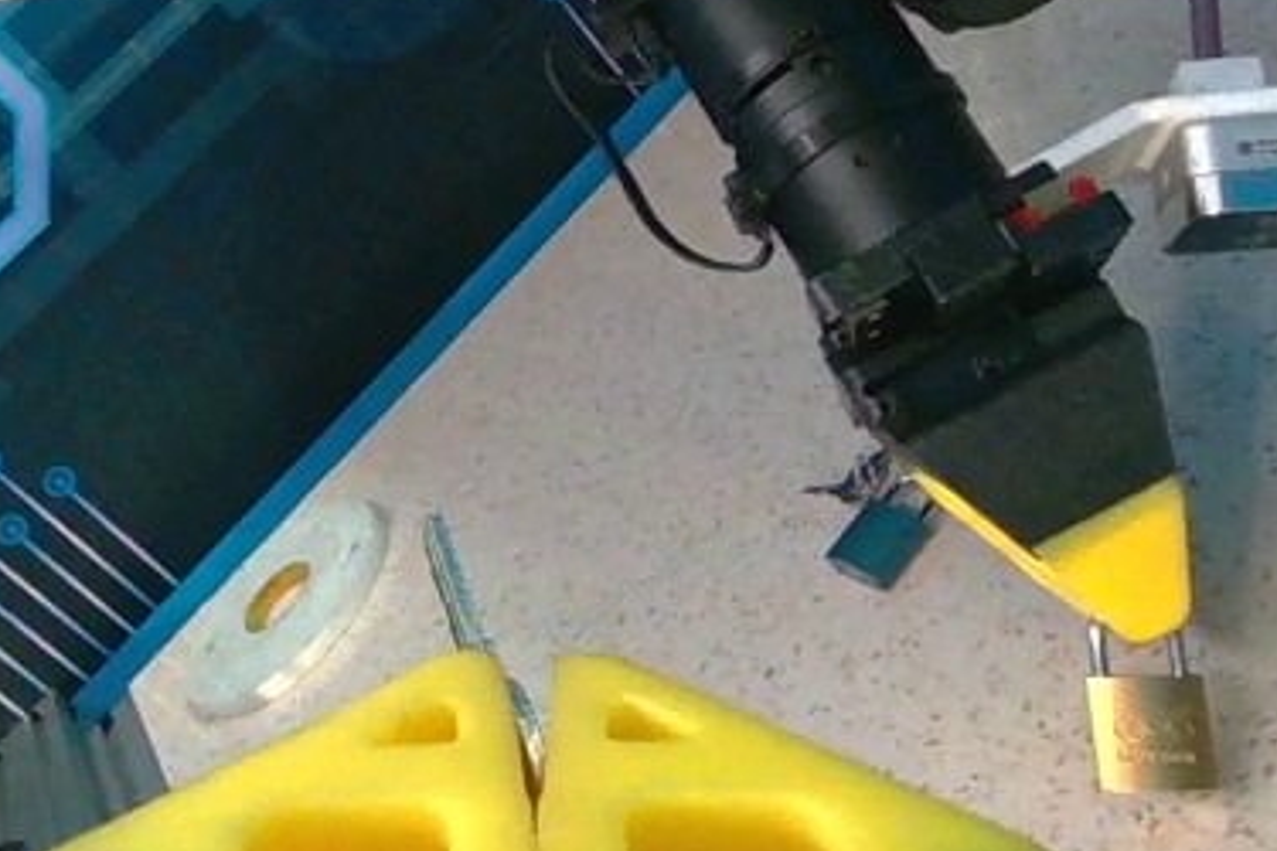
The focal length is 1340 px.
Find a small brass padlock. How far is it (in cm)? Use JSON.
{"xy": [1152, 733], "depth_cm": 29.1}
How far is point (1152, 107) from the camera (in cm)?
30.2
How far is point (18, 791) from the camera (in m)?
0.69
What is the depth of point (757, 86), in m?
0.33
